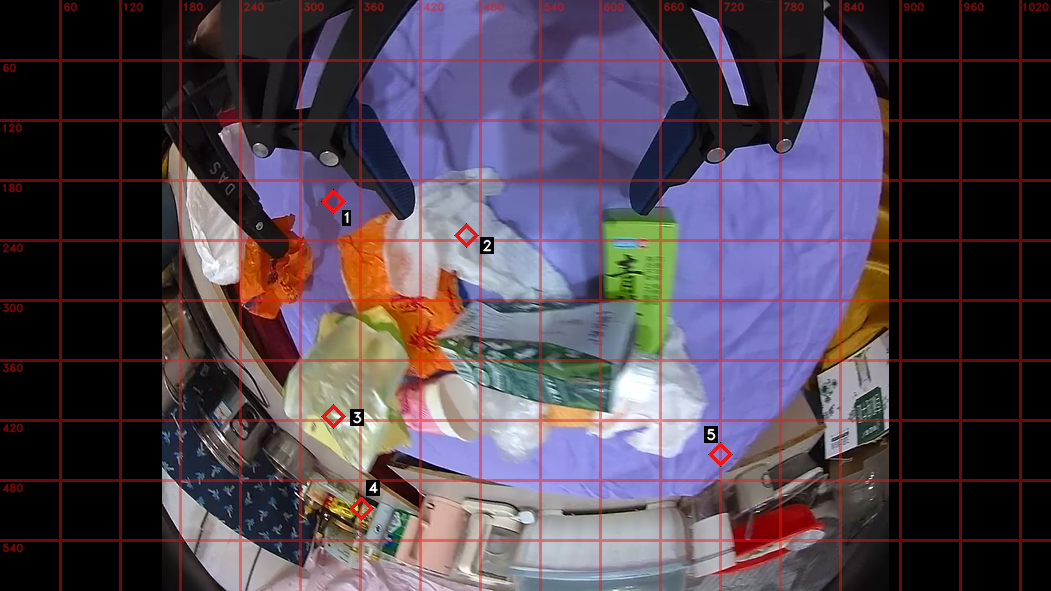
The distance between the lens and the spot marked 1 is 187 mm.
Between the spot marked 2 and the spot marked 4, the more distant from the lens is the spot marked 4.
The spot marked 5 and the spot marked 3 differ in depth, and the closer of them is the spot marked 3.
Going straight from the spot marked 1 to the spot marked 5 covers 522 mm.
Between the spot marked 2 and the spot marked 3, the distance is 133 mm.
